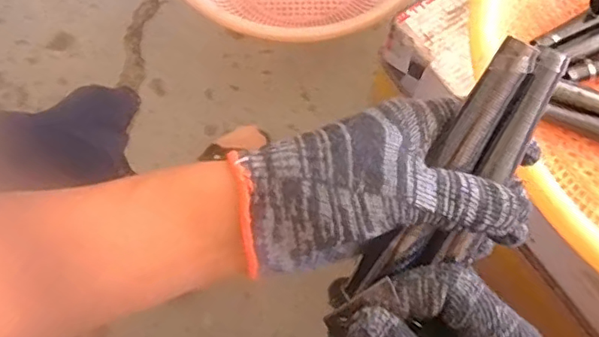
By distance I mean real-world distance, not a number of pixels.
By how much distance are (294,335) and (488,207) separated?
0.518m

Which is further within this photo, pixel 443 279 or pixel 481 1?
pixel 481 1

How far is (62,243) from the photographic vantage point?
0.787ft

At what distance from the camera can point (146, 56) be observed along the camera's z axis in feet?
2.711

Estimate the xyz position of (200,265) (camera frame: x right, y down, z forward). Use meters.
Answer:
(-0.043, 0.042, 0.249)

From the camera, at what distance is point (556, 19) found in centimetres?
51.5

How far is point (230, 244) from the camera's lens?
0.815ft

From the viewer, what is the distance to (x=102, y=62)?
2.733ft

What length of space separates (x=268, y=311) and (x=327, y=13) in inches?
17.85

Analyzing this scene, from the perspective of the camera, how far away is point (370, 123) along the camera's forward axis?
24.7 centimetres

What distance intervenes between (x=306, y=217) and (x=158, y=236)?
0.064 metres

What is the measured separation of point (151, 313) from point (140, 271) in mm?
537

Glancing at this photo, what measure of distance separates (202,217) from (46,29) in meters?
0.732

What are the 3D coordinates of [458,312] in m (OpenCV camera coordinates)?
(0.071, 0.063, 0.247)

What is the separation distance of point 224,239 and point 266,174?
1.39 inches

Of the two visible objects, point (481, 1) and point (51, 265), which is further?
point (481, 1)

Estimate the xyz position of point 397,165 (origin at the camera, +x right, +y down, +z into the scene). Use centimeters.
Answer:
(4.2, -0.2, 23.3)

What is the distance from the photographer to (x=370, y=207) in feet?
0.754

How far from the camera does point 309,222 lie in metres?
0.234

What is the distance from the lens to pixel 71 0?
2.844ft
